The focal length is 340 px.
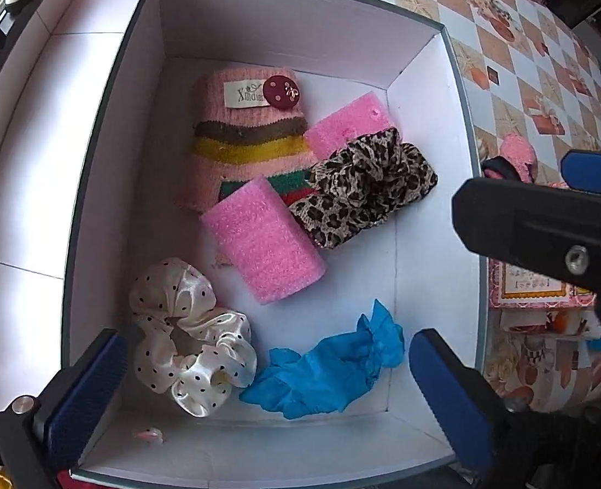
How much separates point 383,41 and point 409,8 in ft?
0.583

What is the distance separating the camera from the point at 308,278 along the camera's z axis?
7.78 inches

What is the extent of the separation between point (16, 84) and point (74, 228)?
99.9 centimetres

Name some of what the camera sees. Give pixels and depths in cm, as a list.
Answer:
- polka-dot satin scrunchie (190, 339): 19.9 cm
- white open box (436, 443): 16.8 cm

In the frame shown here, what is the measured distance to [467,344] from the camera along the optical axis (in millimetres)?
168

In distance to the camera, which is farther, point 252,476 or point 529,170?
point 529,170

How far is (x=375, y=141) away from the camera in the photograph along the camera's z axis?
0.179 m

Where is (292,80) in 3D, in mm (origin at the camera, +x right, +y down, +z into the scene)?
(-4, -125, 237)

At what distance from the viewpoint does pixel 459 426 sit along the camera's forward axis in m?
0.074

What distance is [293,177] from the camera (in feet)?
0.763

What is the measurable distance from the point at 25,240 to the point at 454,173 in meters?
0.913

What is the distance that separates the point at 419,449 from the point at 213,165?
0.225 meters

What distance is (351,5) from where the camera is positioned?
183mm

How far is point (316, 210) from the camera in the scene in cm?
20.3

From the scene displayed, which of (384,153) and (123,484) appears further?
(384,153)

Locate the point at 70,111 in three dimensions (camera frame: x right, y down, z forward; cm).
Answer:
(-62.3, -36.5, 71.2)

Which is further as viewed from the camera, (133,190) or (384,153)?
(133,190)

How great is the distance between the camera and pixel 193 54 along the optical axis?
0.233 metres
